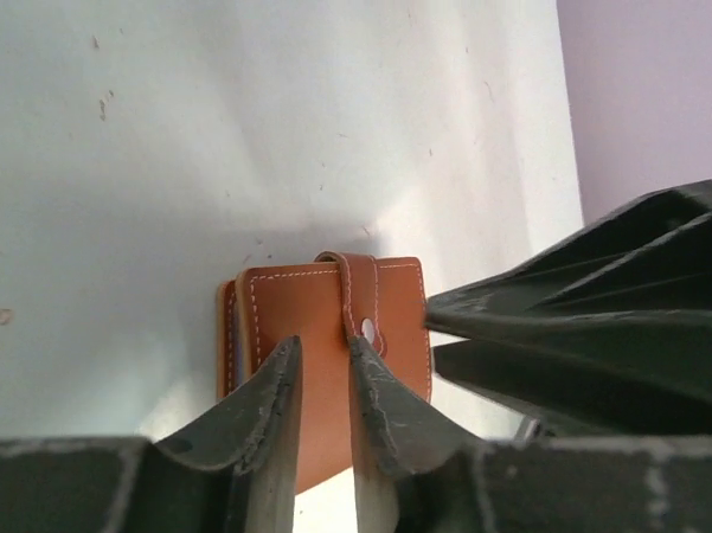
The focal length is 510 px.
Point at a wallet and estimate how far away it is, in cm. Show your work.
Pixel: (335, 299)
Endpoints: (313, 264), (334, 474)
Apparent span = √((334 − 313)² + (474 − 264)²) = 211 px
Actual span ≈ 7.4 cm
Distance from the camera = focal length × actual span / apparent span = 510 × 7.4 / 211 = 17.9 cm
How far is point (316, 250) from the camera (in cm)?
19.5
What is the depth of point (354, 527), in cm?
21.4
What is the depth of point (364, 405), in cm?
9.4
